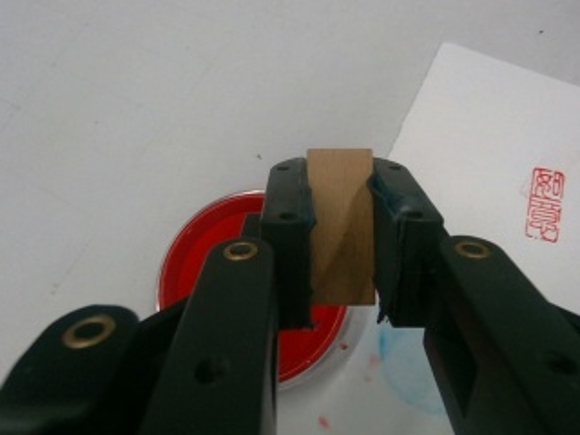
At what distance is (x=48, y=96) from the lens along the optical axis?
0.700ft

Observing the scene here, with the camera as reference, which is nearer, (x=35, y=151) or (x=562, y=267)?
(x=562, y=267)

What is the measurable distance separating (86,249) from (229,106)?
95 mm

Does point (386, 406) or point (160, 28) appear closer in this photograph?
point (386, 406)

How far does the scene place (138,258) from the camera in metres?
0.179

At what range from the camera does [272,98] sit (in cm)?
19.2

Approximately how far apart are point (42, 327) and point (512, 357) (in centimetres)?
18.9

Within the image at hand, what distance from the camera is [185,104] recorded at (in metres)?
0.199

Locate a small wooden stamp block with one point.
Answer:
(341, 225)

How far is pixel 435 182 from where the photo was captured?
16.8cm

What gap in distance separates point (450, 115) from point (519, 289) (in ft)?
0.431

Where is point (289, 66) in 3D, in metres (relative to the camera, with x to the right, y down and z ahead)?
(0.000, -0.076, 0.196)

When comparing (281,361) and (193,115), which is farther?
(193,115)

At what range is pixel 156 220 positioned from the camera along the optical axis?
7.22 inches

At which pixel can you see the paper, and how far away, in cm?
[566, 144], 16.4 cm

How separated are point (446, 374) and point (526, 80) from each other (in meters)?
0.160

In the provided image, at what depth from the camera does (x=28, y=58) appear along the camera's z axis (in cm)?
22.3

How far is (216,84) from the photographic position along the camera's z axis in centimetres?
20.0

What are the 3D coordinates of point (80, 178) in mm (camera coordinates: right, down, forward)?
(-101, -19, 196)
